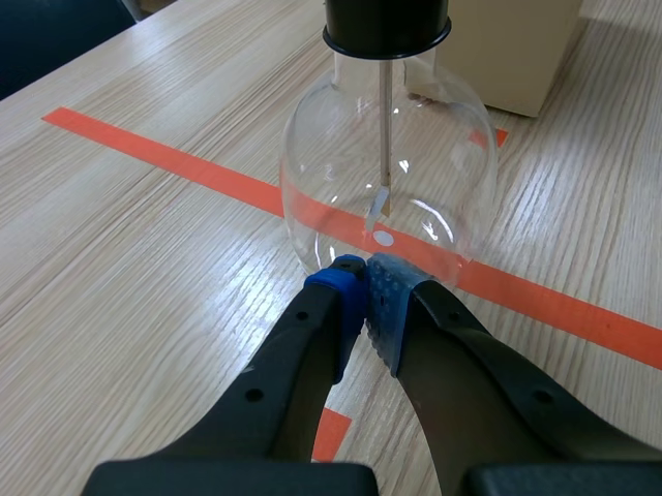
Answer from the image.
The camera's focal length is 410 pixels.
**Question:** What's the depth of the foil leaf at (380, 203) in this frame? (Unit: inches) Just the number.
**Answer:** 5.8

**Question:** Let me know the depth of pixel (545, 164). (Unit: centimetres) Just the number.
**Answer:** 25.0

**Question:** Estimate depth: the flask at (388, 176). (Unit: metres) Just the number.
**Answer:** 0.142

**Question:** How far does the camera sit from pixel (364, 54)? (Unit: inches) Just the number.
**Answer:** 4.7

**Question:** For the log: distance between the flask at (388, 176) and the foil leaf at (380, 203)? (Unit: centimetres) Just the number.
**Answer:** 1.1

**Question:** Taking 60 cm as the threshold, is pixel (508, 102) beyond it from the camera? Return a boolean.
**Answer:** False

